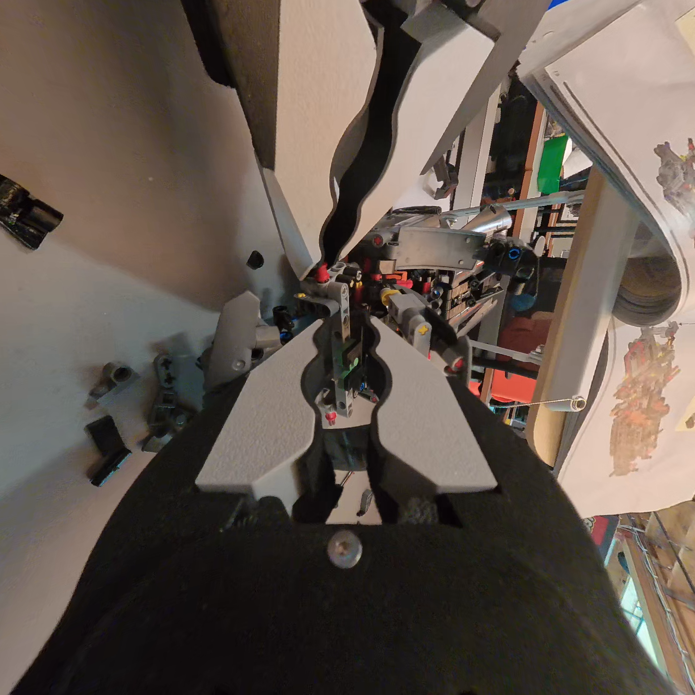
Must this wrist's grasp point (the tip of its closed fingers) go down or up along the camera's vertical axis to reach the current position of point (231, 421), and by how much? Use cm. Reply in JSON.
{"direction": "down", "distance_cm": 3.5}

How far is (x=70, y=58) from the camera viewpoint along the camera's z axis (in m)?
0.093

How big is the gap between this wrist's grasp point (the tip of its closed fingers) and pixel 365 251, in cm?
4.4

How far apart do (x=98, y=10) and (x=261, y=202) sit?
3.15 inches

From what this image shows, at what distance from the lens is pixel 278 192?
93 millimetres

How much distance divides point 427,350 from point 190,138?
13.8 cm

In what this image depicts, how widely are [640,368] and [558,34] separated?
24.2cm

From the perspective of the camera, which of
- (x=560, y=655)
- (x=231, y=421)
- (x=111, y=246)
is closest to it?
(x=560, y=655)

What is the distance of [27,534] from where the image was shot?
0.108m

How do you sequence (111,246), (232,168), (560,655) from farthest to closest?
(232,168)
(111,246)
(560,655)

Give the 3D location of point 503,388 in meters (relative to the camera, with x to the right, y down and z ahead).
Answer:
(0.863, 0.226, 1.615)

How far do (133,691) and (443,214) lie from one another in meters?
0.253

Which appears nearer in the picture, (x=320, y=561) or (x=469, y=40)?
(x=320, y=561)

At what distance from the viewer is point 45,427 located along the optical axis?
0.347 ft

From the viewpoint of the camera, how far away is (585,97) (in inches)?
6.12

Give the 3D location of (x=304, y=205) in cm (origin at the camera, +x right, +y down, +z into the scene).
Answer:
(-1.5, -4.8, 10.0)

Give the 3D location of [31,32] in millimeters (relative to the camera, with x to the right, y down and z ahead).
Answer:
(-93, -93, 86)

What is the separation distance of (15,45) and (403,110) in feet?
0.374

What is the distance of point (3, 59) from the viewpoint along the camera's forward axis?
8.3 centimetres

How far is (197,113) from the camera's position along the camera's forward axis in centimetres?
12.7

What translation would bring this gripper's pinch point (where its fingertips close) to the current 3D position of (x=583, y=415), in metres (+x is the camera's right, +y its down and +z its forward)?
(0.198, 0.072, 0.093)

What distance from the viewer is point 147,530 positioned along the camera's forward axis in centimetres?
5.5

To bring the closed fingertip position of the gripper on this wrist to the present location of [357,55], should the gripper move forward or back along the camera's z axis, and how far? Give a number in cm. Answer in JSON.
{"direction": "back", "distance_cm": 8.2}

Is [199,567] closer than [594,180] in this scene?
Yes

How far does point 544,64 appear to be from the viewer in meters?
0.158

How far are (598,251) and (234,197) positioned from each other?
0.258m

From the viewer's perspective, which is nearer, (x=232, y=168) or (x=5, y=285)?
(x=5, y=285)
